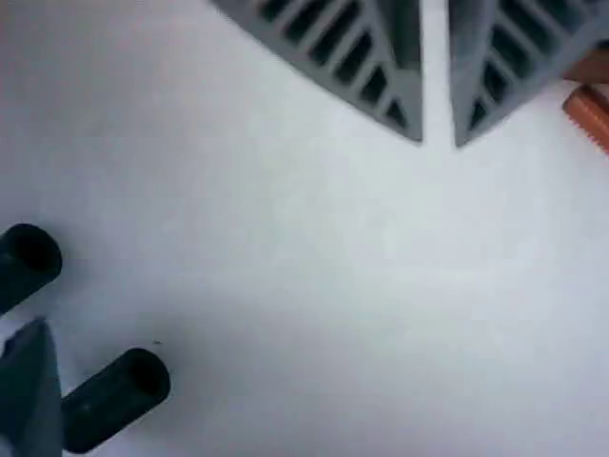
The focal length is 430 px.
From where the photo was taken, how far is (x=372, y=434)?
0.639 ft

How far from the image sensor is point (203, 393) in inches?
7.82

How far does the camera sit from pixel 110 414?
18.4 cm

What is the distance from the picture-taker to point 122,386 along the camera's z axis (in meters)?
0.186

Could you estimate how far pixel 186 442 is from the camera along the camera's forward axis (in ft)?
0.630

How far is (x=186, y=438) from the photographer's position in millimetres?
193

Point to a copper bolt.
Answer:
(590, 109)

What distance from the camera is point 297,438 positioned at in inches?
7.63

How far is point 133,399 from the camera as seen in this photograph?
185 millimetres
